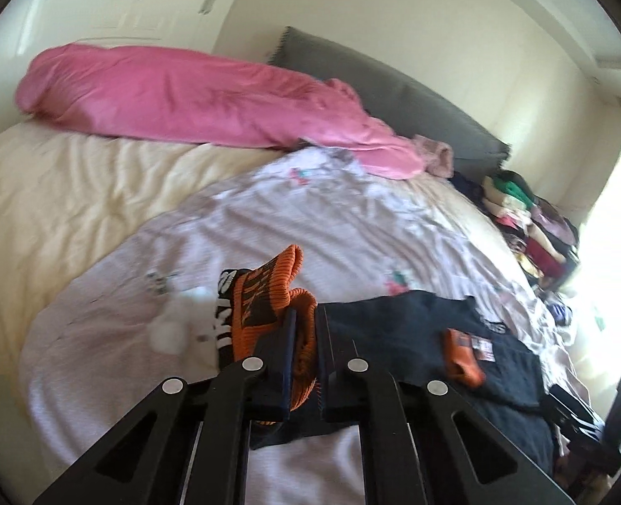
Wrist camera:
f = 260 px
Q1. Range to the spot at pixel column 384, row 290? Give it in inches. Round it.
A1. 14 in.

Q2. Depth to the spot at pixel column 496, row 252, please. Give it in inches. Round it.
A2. 37 in.

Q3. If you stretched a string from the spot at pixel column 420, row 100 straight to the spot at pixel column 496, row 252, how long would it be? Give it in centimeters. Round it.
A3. 141 cm.

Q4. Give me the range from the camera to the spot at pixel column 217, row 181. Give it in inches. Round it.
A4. 16 in.

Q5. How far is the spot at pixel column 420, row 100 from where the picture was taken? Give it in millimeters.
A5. 1666 mm.

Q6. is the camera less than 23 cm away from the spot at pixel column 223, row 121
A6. Nope.

